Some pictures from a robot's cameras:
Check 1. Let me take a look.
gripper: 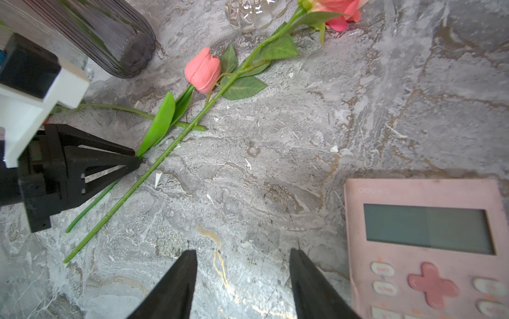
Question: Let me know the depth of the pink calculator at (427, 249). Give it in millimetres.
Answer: 111

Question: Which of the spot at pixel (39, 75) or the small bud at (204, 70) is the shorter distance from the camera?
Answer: spot at pixel (39, 75)

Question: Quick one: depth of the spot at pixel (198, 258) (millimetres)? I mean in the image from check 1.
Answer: 186

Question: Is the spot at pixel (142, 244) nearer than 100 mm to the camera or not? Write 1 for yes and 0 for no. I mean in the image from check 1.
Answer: 0

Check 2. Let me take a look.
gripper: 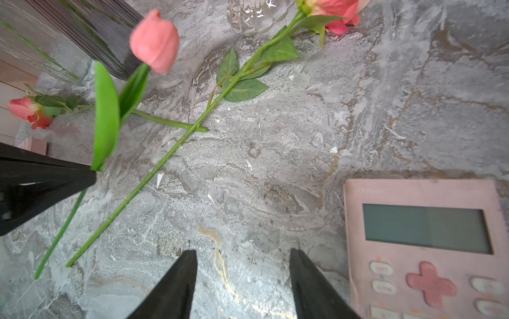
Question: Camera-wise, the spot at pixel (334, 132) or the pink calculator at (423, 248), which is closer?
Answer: pink calculator at (423, 248)

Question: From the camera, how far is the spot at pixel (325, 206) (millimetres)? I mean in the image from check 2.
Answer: 154

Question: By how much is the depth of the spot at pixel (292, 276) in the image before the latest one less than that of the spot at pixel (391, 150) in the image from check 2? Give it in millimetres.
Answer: 51

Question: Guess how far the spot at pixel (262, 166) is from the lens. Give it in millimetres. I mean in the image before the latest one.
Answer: 183

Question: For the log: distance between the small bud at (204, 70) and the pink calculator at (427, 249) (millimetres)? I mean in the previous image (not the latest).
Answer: 237

